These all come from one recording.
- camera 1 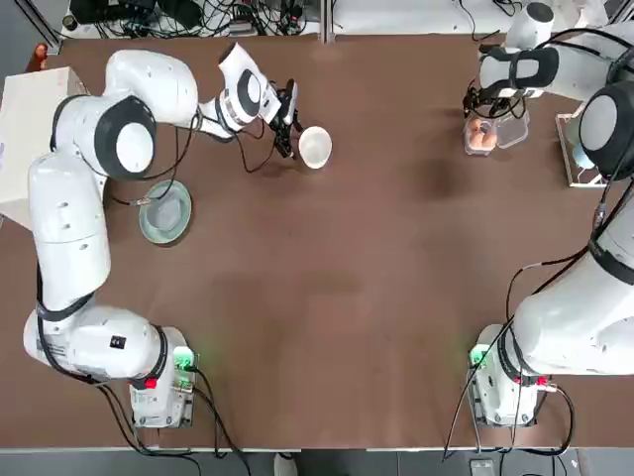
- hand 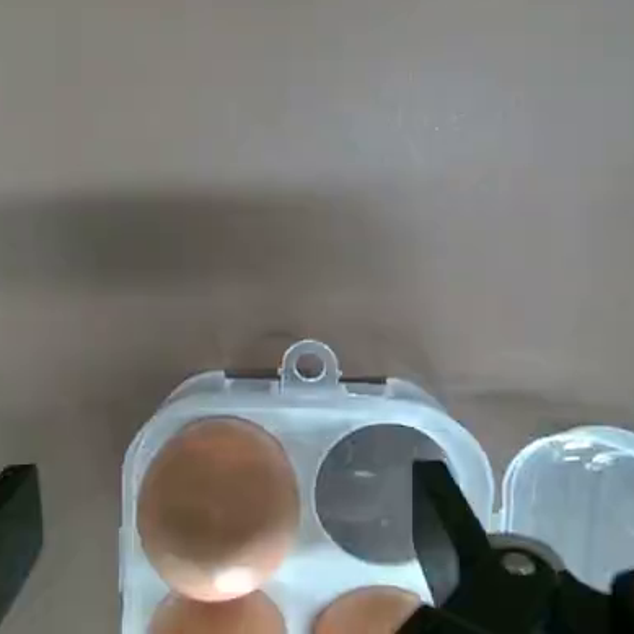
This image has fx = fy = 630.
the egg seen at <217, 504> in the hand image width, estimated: 42 mm
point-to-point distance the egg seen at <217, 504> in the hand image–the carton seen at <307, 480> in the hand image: 32 mm
